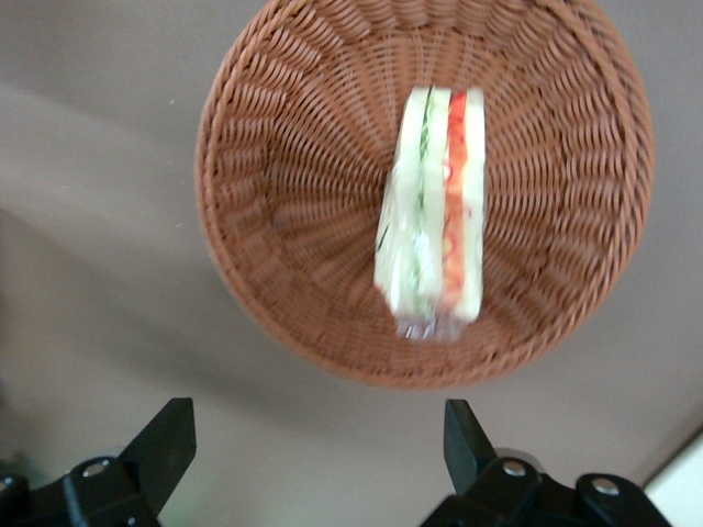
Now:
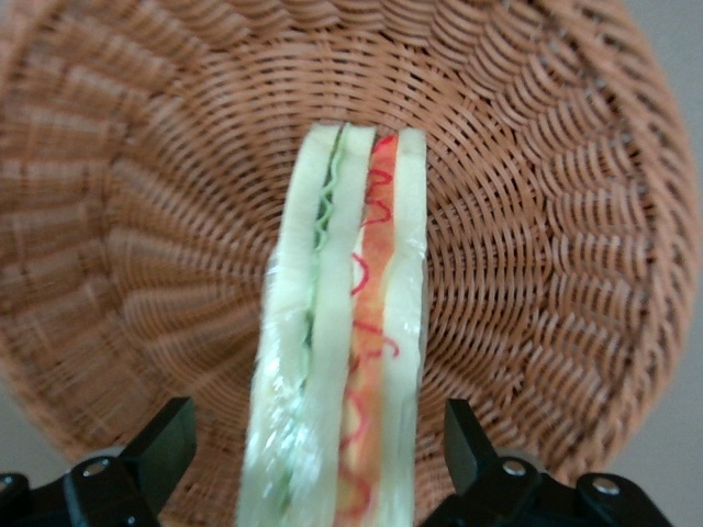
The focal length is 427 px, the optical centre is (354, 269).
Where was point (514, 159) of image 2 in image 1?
[540, 107]
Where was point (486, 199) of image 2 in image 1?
[521, 134]
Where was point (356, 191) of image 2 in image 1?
[442, 127]
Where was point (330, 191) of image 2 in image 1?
[426, 127]
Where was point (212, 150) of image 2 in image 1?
[343, 109]
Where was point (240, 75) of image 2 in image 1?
[362, 59]
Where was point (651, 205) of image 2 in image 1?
[623, 131]
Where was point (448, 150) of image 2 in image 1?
[496, 102]
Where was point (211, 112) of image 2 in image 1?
[343, 84]
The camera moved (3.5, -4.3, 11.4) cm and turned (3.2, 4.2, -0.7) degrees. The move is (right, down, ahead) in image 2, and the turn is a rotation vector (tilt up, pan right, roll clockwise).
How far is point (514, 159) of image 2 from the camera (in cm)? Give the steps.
Match in image 1: (540, 107)
Lens distortion: small
Without the rotation = (540, 107) rotated by (-3.2, -4.2, 0.7) degrees = (502, 140)
Shift in y = 140 - 159 = -19 px
Pixels from centre = 140 - 269 = -129 px
Depth = (focal length · move down - pixels from centre · move ahead) / shift = (427 · (-4.3) - (-129) · 11.4) / (-19) = (-1836.1 - (-1470.6)) / (-19) = -365.5 / (-19) = 19.2 cm
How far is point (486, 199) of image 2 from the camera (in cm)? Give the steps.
Match in image 1: (521, 134)
Lens distortion: small
Without the rotation = (521, 134) rotated by (-3.2, -4.2, 0.7) degrees = (485, 165)
Shift in y = 165 - 199 = -34 px
Pixels from centre = 165 - 269 = -104 px
Depth = (focal length · move down - pixels from centre · move ahead) / shift = (427 · (-4.3) - (-104) · 11.4) / (-34) = (-1836.1 - (-1185.6)) / (-34) = -650.5 / (-34) = 19.1 cm
